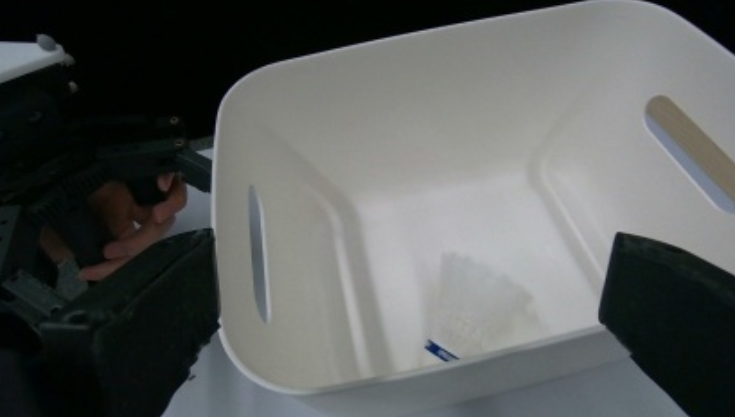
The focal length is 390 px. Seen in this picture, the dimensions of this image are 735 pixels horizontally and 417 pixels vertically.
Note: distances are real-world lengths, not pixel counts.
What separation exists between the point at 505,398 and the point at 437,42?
23.0 centimetres

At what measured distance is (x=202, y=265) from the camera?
0.077 metres

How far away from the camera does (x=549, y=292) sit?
28.7 centimetres

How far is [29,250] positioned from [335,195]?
19.4 cm

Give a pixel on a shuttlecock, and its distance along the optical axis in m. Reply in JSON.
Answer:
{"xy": [475, 311], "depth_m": 0.282}

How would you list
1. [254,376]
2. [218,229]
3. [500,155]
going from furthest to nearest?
[500,155]
[218,229]
[254,376]

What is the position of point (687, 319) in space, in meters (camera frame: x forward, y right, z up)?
(0.066, 0.055, -0.019)

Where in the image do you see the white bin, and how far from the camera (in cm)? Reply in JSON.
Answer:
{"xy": [286, 114], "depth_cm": 24.9}

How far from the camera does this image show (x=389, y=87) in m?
0.257

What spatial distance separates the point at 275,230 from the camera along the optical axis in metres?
0.245

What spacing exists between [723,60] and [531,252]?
0.163 metres

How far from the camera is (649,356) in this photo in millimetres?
74

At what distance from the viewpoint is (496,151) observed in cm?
33.1

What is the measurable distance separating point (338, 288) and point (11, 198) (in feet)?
0.654

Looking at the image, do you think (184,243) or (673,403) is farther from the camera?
(673,403)

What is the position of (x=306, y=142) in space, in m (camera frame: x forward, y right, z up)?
(0.272, -0.042, 0.046)

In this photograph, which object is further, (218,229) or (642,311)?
(218,229)

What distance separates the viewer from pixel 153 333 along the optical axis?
2.48 inches

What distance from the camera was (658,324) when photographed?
71 millimetres
